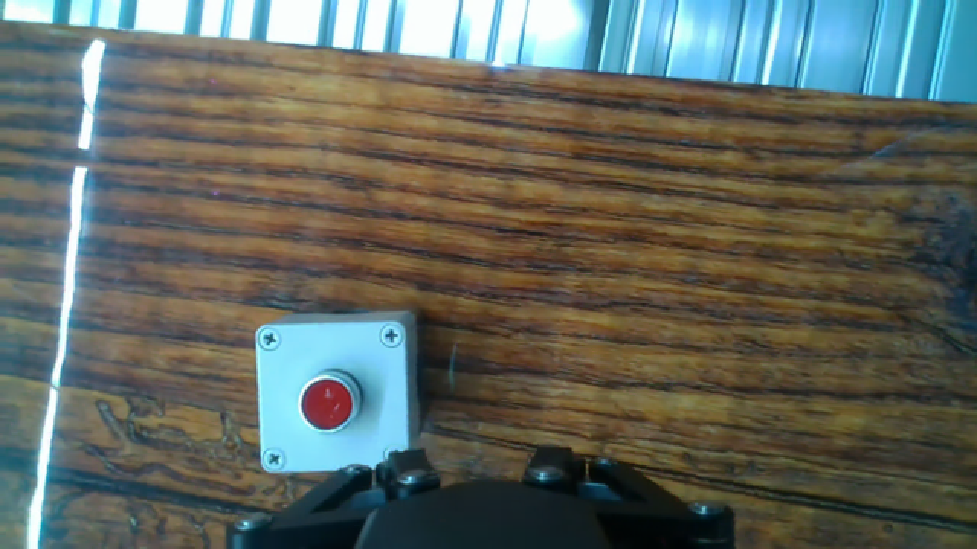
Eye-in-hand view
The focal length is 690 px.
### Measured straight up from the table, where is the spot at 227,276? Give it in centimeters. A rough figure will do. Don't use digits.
Zero centimetres

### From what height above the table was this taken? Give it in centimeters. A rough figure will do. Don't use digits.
Forty-one centimetres

